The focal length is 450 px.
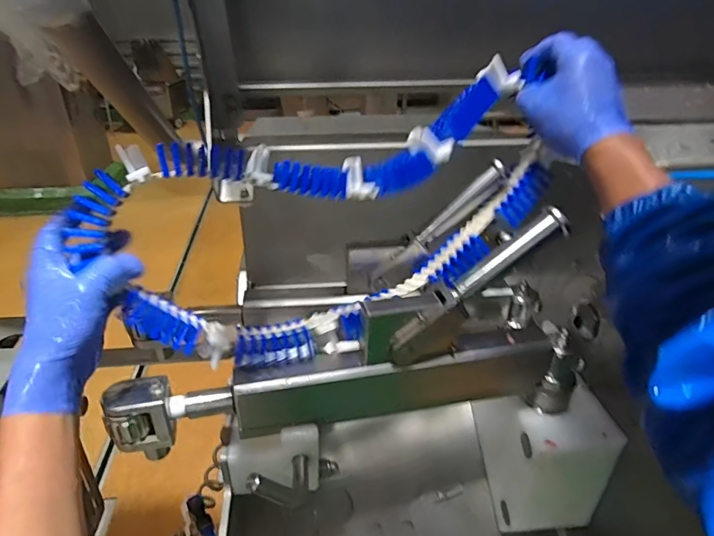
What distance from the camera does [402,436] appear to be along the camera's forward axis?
0.638 meters

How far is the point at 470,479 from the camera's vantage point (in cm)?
61.7

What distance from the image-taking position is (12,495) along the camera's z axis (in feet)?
0.881

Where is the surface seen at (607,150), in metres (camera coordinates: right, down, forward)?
(0.209, -0.099, 0.397)

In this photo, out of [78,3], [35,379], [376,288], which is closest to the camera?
[35,379]

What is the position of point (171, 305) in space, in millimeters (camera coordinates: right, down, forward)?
(-168, 34, 402)

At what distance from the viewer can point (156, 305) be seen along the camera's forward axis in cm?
38.5

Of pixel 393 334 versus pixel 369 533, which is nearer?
pixel 393 334

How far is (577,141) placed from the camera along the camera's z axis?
416 mm

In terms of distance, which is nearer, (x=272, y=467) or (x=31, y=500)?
(x=31, y=500)

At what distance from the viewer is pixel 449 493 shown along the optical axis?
595mm

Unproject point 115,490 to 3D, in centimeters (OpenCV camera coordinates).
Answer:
(-89.0, 82.0, 162.0)

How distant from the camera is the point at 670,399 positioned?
287 mm

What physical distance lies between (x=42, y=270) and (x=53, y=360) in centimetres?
7.8

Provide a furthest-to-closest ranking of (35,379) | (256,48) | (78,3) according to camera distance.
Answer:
(256,48)
(78,3)
(35,379)

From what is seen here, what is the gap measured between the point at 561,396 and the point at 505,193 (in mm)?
226

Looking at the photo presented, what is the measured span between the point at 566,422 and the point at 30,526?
1.590 feet

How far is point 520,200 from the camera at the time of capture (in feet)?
1.597

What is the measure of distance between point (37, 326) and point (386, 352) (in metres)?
0.282

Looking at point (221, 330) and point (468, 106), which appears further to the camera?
point (468, 106)

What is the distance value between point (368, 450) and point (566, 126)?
0.459m

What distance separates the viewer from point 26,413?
0.297 metres

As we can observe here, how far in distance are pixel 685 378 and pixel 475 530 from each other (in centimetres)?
43.7
